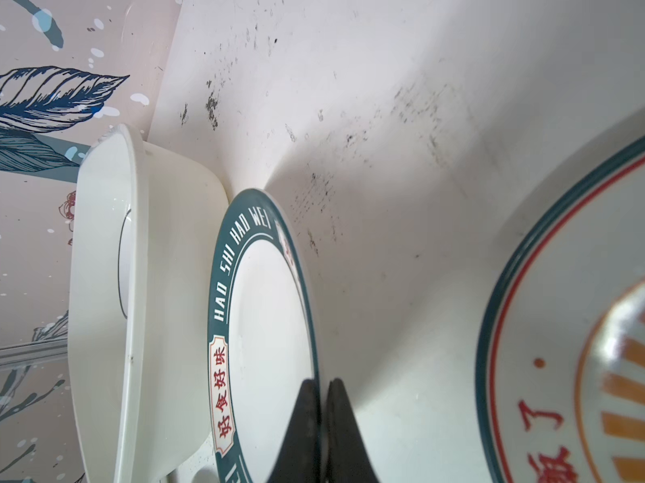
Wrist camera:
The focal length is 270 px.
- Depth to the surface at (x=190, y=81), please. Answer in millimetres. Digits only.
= 364
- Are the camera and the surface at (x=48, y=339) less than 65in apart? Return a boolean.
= True
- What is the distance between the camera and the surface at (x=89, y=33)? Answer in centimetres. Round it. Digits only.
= 39
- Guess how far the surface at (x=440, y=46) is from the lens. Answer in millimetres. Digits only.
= 134
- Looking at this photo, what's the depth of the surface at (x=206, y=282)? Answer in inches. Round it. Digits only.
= 9
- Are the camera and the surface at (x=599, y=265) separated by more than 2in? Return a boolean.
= True
